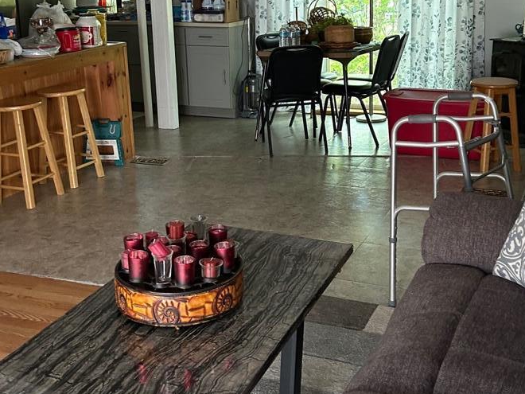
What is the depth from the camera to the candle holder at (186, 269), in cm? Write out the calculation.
Edges: (184, 254), (184, 288)
True size across the line of sight ≈ 9.5 cm
Apparent size = 288 − 254 = 34 px
Focal length ≈ 760 px
Distance = focal length × true size / apparent size = 760 × 9.5 / 34 = 212.4 cm
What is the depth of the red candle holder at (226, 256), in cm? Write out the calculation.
Edges: (220, 241), (232, 270)
True size across the line of sight ≈ 10.1 cm
Apparent size = √((232 − 220)² + (270 − 241)²) = 31 px
Distance = focal length × true size / apparent size = 760 × 10.1 / 31 = 247.6 cm
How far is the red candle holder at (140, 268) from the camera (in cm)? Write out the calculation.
Edges: (138, 249), (139, 283)
True size across the line of sight ≈ 10.4 cm
Apparent size = √((139 − 138)² + (283 − 249)²) = 34 px
Distance = focal length × true size / apparent size = 760 × 10.4 / 34 = 232.5 cm
